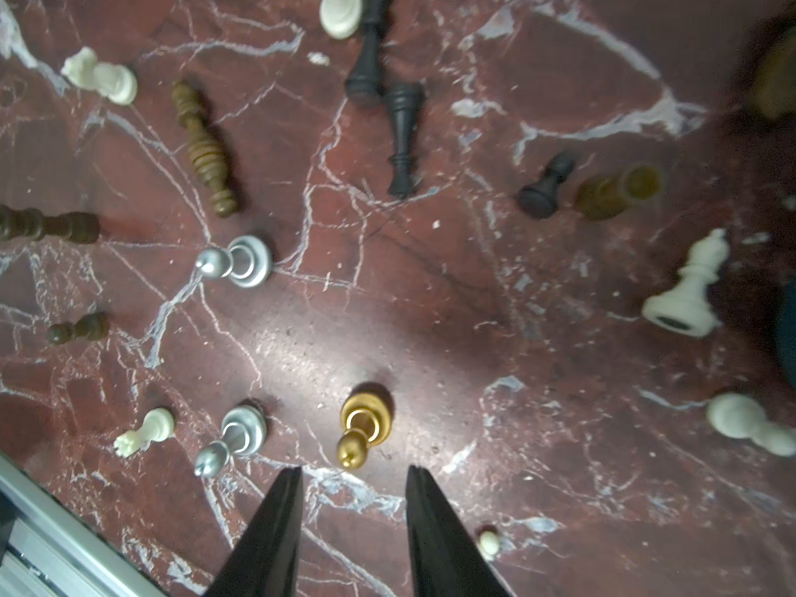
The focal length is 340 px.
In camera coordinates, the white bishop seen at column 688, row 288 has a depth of 12.5 cm.
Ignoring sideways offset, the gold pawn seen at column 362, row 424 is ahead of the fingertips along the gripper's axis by 5.2 cm.
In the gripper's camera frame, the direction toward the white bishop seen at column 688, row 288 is up.
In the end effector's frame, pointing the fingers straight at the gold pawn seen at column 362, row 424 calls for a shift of 0.4 cm right and 3.3 cm down.
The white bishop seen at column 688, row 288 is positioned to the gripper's right.
